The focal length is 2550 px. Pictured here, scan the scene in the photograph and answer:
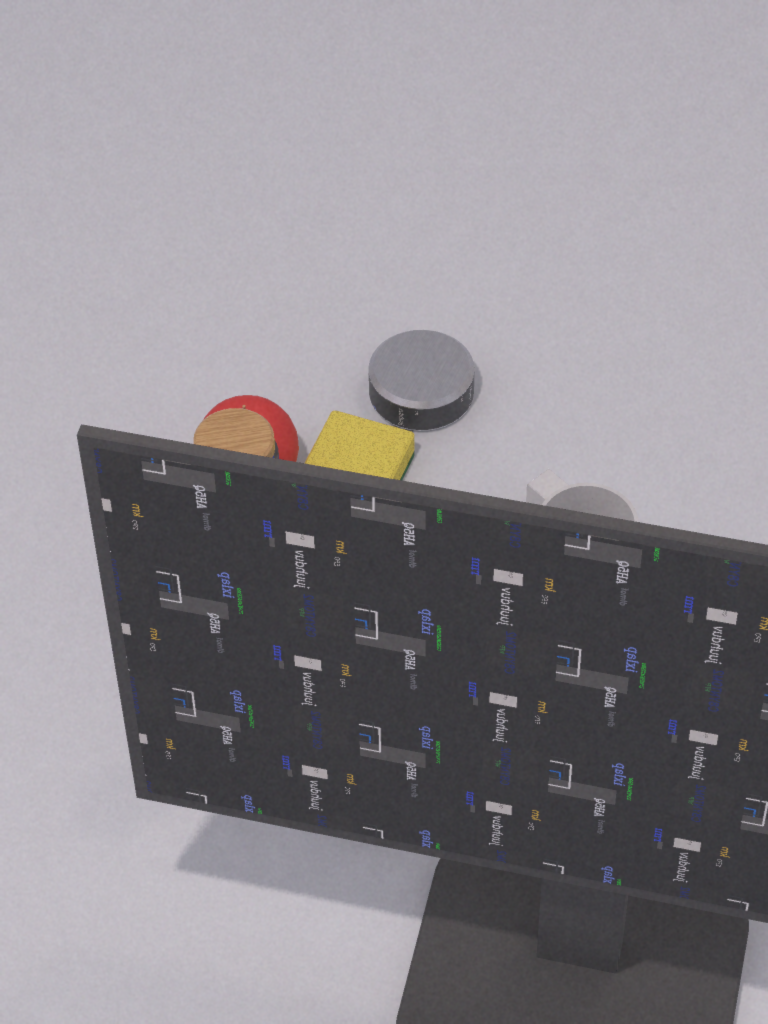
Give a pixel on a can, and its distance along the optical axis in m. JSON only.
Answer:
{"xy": [421, 380], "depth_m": 2.027}

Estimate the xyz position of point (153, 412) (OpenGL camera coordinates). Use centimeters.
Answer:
(-18.6, 8.0, -205.7)

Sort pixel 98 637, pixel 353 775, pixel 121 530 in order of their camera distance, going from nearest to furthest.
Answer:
pixel 121 530
pixel 353 775
pixel 98 637

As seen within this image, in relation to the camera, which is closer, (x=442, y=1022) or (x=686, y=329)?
(x=442, y=1022)

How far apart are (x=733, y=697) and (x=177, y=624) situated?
0.329 meters

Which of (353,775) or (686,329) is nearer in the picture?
(353,775)

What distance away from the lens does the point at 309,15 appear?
92.91 inches

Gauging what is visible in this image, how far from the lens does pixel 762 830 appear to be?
1.527m

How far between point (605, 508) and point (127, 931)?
47.4 cm

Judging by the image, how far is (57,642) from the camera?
75.36 inches

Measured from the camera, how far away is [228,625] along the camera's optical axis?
149.3 cm

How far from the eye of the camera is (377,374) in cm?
203.2

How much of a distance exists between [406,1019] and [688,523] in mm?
483

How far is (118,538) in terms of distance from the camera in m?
1.452

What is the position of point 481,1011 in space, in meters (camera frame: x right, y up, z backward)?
(0.065, -0.335, -1.706)

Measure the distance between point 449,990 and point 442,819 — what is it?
0.171 metres

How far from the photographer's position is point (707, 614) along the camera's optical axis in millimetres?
1377

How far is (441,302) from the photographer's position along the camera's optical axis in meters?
2.129
